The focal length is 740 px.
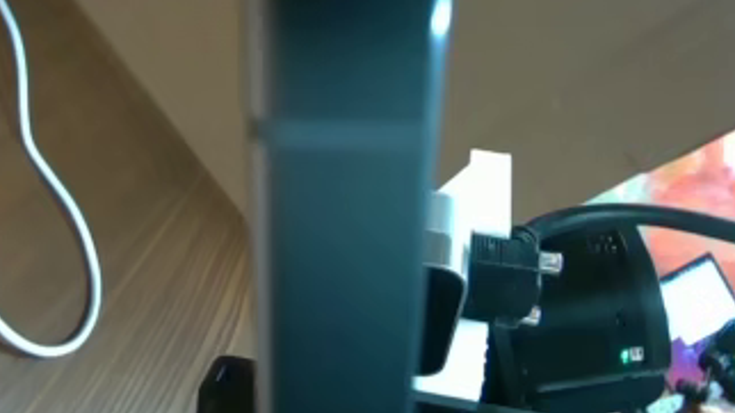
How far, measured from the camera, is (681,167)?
7.371 ft

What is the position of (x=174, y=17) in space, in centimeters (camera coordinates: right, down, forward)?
(-21.9, -21.5, 82.6)

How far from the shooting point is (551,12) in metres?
0.782

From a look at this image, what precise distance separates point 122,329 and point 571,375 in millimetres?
489

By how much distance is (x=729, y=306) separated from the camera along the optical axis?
2305 millimetres

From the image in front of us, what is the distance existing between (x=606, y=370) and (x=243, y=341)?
1.947 ft

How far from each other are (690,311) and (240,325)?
1871mm

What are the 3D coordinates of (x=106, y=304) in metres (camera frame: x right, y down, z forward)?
(-0.230, 0.086, 0.643)

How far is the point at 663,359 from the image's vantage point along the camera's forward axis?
25.1cm

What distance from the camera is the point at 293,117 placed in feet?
0.152

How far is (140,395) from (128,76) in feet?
1.286

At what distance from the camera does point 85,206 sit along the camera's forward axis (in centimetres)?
68.1

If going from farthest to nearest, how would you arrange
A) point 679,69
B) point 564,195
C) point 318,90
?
1. point 564,195
2. point 679,69
3. point 318,90

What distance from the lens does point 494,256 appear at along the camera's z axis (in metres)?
0.172

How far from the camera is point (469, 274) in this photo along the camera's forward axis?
0.554 ft

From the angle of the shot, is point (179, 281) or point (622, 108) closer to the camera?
point (179, 281)

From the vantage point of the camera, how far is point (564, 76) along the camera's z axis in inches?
31.93

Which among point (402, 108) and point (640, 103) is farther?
point (640, 103)

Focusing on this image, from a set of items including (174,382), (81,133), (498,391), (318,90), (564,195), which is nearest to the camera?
(318,90)

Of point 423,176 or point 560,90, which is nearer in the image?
point 423,176

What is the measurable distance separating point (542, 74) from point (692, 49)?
15.5 centimetres

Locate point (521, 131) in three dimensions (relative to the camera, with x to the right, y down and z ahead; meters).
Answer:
(0.173, -0.085, 0.844)
